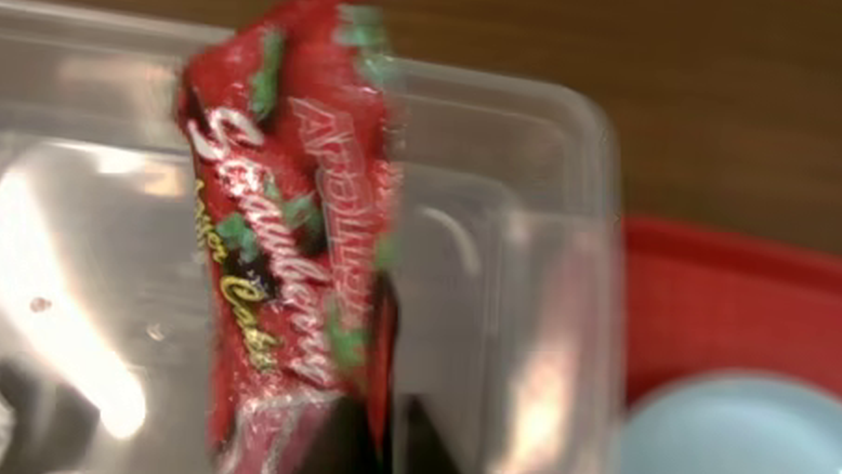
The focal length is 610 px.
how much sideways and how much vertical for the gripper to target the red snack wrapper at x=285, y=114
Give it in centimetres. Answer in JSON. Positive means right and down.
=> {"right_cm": -1.4, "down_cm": -4.6}
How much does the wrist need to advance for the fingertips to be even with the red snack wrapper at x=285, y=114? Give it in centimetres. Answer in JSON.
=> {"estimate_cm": 1.7}
